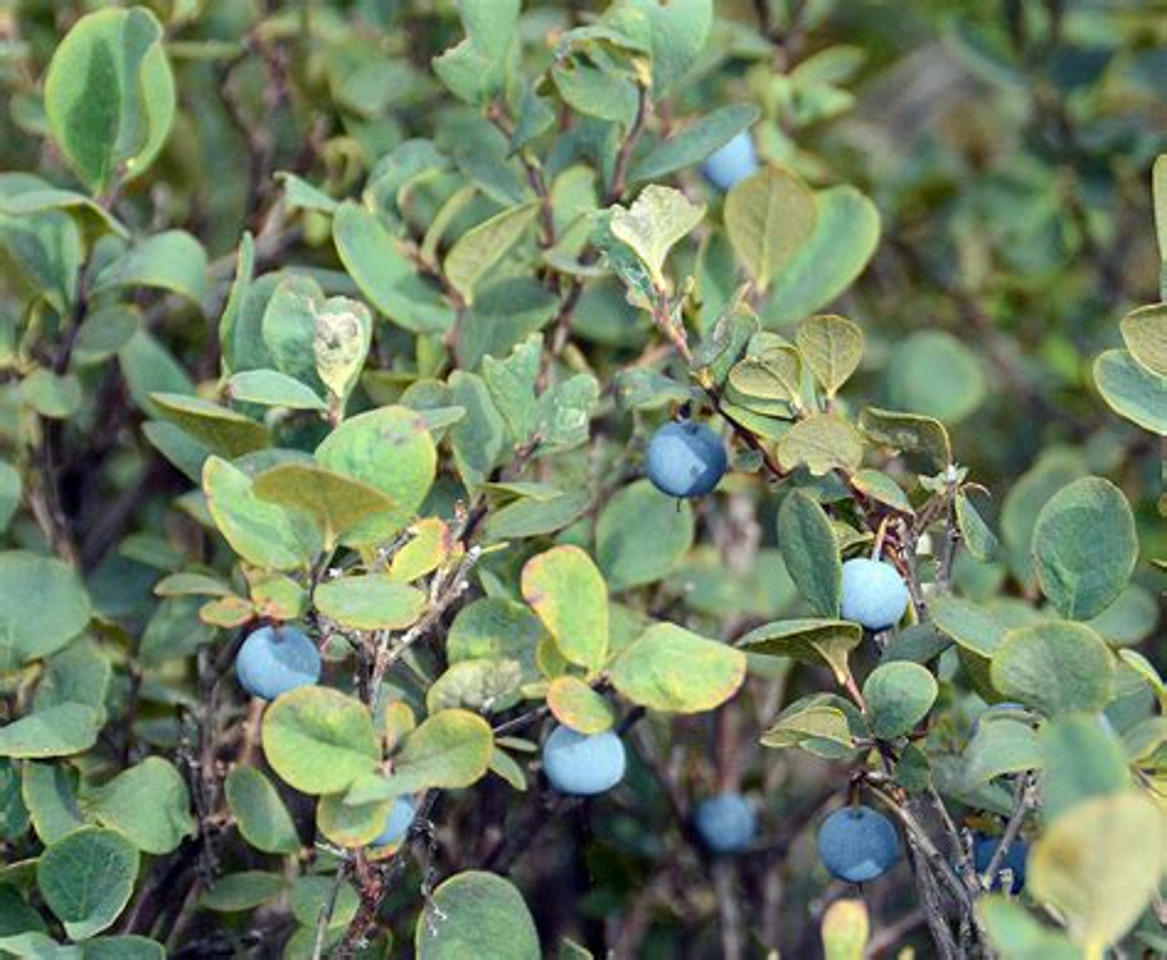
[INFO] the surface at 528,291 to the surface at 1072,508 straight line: 0.072 m
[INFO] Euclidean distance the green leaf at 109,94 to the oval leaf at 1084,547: 0.118 m
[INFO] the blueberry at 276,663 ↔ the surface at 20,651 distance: 0.041 m
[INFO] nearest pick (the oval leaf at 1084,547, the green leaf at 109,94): the oval leaf
